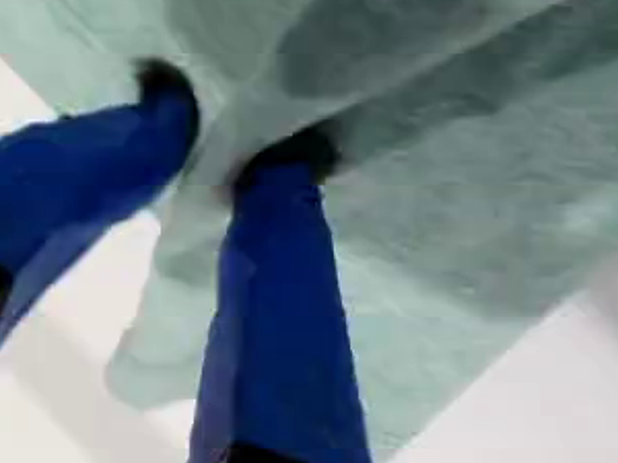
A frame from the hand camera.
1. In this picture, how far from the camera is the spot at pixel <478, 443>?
0.217 metres
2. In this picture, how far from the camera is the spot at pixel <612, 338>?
0.192 metres
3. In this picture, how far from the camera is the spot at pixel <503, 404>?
0.209 metres
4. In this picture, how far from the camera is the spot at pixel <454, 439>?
0.219 metres
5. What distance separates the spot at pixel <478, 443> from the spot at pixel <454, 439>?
0.005 metres
